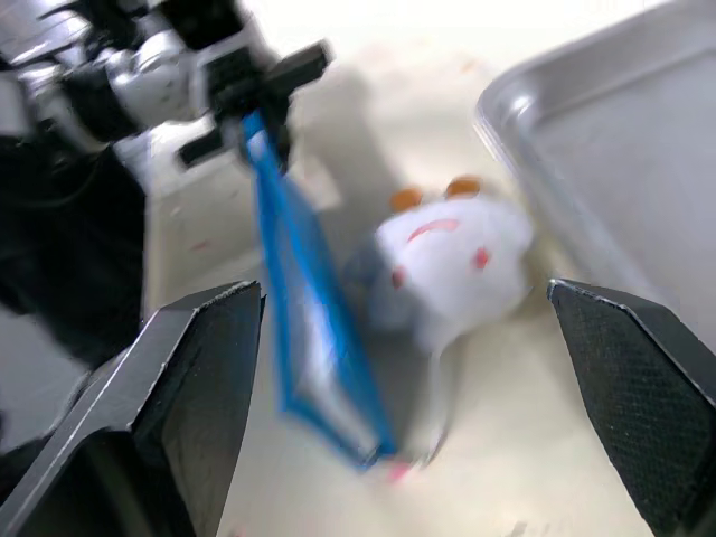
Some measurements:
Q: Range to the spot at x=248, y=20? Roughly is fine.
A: 27 centimeters
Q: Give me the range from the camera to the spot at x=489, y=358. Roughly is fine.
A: 20 centimeters
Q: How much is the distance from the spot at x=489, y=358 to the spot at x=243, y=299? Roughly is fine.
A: 15 centimeters
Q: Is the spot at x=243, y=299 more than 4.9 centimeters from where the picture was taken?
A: yep
